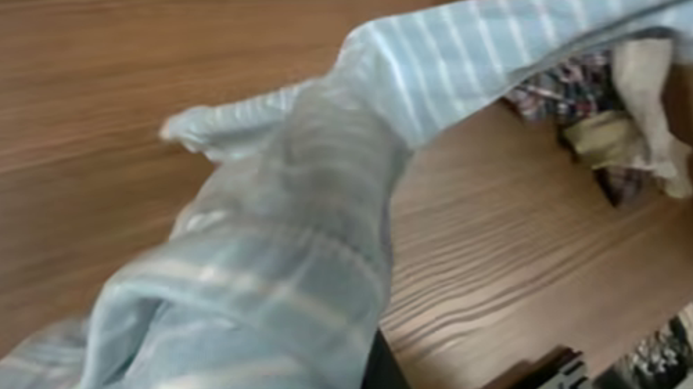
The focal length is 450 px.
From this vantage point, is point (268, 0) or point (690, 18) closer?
point (690, 18)

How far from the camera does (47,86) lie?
309 millimetres

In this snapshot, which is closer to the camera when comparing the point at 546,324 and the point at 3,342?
the point at 3,342

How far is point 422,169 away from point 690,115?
1.709 ft

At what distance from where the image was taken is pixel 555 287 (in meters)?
0.54

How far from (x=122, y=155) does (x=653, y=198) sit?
68.1 cm

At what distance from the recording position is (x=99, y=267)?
1.050 feet

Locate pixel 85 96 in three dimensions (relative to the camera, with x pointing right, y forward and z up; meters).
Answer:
(-0.188, 0.319, 0.071)

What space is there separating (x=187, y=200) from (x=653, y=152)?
1.749 feet

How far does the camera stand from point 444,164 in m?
0.47

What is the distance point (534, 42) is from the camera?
0.14 m

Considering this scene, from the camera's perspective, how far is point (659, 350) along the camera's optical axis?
209.2 cm

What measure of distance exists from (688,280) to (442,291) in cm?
47.0

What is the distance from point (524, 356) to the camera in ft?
1.67

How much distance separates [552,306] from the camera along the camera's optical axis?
535mm

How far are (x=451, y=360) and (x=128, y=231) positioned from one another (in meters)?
0.33

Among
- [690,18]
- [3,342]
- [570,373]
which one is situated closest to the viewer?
[690,18]

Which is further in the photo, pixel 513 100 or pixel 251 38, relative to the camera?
pixel 513 100

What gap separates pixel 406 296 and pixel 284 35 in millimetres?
269

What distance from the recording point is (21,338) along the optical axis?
0.30 metres

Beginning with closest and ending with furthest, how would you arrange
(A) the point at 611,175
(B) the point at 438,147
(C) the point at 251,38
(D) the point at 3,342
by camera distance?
1. (D) the point at 3,342
2. (C) the point at 251,38
3. (B) the point at 438,147
4. (A) the point at 611,175

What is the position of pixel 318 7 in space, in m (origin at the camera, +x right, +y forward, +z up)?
(-0.026, 0.406, 0.171)

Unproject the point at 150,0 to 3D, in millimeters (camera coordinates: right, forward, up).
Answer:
(-151, 341, 150)
